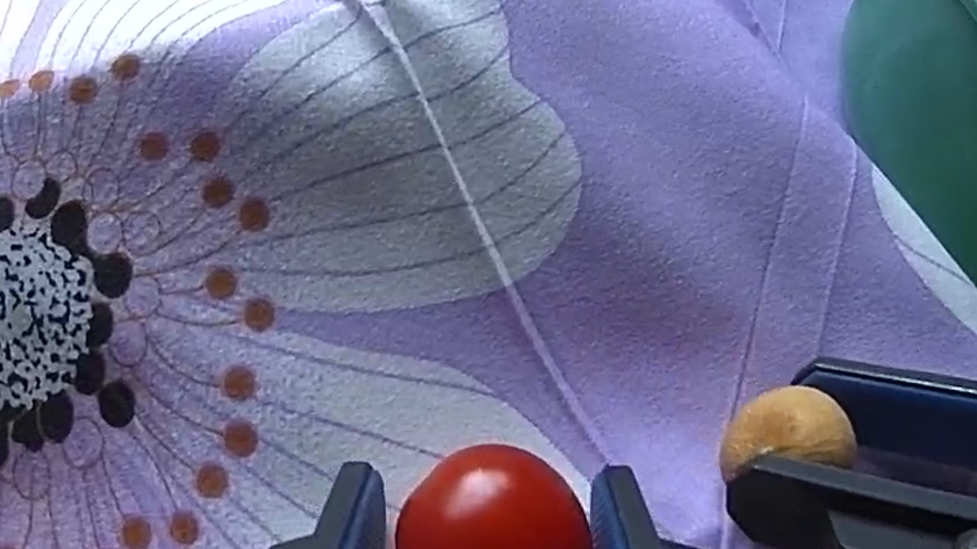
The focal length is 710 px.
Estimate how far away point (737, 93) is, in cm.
15.9
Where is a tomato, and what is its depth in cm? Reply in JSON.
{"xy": [494, 546], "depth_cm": 9.9}
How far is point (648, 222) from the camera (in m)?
0.151
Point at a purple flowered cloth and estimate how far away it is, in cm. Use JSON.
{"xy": [383, 95], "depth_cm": 13.7}
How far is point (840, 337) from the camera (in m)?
0.144
